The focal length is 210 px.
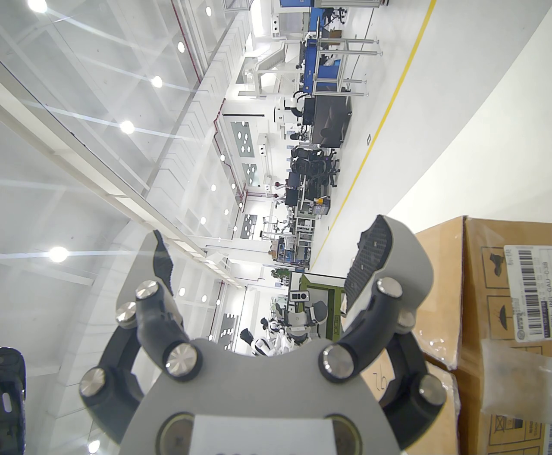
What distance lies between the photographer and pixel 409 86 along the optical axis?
5.869ft

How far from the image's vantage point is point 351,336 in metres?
0.063

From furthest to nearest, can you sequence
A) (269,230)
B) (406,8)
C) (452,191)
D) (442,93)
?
1. (269,230)
2. (406,8)
3. (442,93)
4. (452,191)

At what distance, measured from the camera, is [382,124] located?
2.359m

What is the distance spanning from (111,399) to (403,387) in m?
0.093

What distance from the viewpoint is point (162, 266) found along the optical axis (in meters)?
0.099

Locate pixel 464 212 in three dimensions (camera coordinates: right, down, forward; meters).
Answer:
(0.344, -0.010, 0.335)

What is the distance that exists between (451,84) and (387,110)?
1051mm

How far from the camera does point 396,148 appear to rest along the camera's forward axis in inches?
78.20

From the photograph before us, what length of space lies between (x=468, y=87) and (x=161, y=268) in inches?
70.80

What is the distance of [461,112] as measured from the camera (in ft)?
3.814

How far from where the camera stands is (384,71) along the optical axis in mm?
2309

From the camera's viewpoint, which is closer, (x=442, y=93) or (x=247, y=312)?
(x=442, y=93)

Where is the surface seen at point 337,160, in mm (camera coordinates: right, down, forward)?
(1599, -1341, 4737)

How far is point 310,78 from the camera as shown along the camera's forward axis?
9.715 feet

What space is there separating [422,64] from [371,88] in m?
1.271

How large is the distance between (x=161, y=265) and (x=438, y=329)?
221 millimetres

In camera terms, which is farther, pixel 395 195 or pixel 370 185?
pixel 370 185

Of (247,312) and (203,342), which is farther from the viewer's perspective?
(247,312)

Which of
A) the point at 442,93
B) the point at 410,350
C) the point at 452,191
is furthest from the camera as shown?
the point at 442,93

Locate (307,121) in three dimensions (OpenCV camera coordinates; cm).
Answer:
(81.9, -204.0, 426.1)

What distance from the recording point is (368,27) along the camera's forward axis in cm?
286.4

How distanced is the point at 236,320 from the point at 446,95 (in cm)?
728.1
